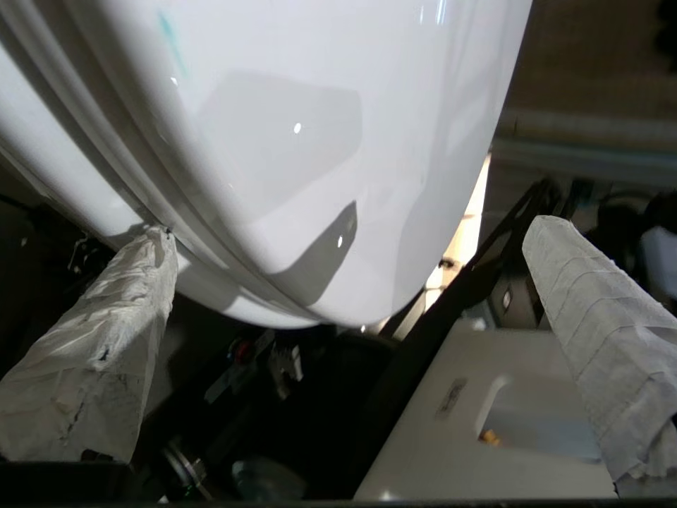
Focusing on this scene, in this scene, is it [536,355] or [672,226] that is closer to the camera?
[536,355]

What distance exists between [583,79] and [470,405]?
127.4 centimetres

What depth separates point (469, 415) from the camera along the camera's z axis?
30.8cm

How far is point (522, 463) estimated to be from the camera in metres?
0.27

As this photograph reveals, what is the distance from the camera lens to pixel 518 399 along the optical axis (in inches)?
12.68

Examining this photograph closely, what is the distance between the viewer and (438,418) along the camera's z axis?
315mm

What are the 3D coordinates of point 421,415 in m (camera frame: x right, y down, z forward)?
(0.057, 0.114, 0.324)

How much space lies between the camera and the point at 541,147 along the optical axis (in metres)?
1.28

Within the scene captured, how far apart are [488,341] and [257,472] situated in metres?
0.22

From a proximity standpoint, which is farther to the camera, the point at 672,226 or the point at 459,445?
the point at 672,226

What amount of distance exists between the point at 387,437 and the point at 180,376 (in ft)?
0.61

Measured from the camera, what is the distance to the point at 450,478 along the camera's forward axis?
272mm

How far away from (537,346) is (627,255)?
9.78 inches

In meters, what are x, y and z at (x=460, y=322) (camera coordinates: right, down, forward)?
(0.104, 0.060, 0.401)

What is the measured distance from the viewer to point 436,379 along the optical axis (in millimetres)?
348

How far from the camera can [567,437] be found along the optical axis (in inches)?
12.02

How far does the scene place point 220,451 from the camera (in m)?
0.53

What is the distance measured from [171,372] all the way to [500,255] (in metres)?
0.34

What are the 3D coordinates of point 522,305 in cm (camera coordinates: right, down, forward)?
(18.7, 5.4, 48.0)

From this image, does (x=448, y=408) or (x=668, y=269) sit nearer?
(x=448, y=408)

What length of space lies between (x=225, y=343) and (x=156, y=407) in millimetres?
86
